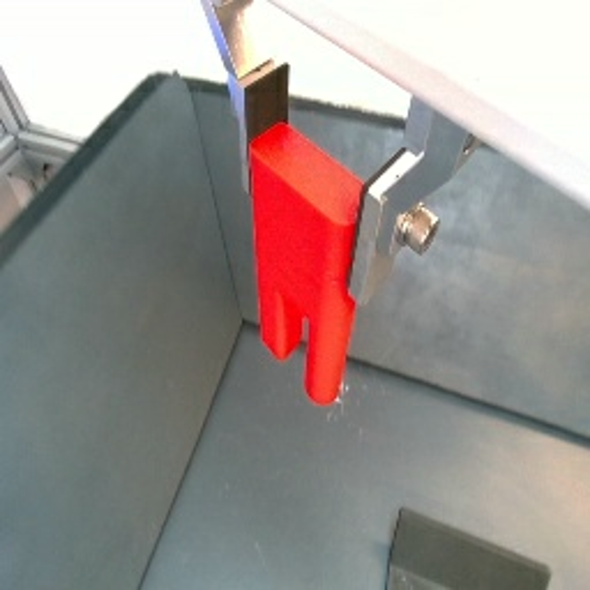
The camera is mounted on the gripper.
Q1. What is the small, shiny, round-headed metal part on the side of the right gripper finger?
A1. It looks like a metal bolt or screw.

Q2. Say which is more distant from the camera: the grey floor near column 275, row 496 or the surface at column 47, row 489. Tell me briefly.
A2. The grey floor near column 275, row 496 is further away.

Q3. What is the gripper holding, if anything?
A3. A red two-pronged block

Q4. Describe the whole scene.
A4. Two metal gripper fingers hold a red piece with two prongs pointing down. Below it is a dark grey bin or enclosure with flat walls and a flat floor. A dark, block-like object sits on the floor near the bottom of the view.

